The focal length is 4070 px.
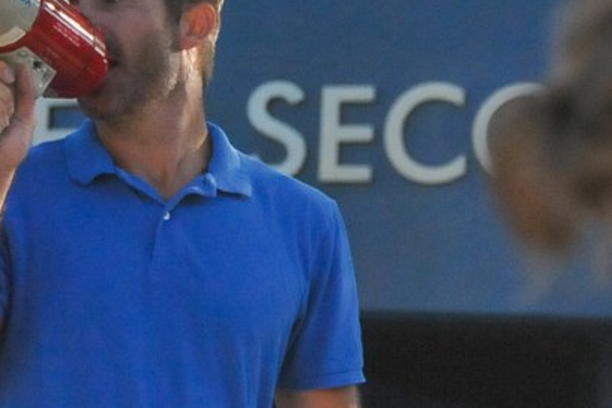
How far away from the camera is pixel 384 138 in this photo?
13543 millimetres

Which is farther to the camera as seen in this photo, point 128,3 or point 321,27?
point 321,27

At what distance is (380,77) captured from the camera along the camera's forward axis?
13627 mm

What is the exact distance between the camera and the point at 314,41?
13826mm

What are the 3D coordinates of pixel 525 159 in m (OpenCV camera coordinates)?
(0.13, -0.03, 2.36)

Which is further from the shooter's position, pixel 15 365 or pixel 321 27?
pixel 321 27

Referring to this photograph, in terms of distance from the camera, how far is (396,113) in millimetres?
13549

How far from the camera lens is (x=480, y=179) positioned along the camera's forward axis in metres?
13.4

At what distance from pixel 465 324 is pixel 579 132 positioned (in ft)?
37.8

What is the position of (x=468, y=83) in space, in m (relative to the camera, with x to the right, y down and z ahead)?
(0.54, -0.40, 13.42)

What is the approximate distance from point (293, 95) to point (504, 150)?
1137cm

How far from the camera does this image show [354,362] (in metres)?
6.94

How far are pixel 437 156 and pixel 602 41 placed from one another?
1120 centimetres

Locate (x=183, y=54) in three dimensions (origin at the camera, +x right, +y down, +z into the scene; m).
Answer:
(-0.22, -0.27, 7.32)

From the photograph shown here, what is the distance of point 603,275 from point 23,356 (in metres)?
4.09

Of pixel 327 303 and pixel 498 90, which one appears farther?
pixel 498 90

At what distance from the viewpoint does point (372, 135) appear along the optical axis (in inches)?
534

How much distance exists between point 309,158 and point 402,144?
13.7 inches

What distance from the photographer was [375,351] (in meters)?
15.2

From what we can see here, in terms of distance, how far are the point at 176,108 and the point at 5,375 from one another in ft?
2.96

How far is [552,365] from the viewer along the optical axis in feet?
48.8
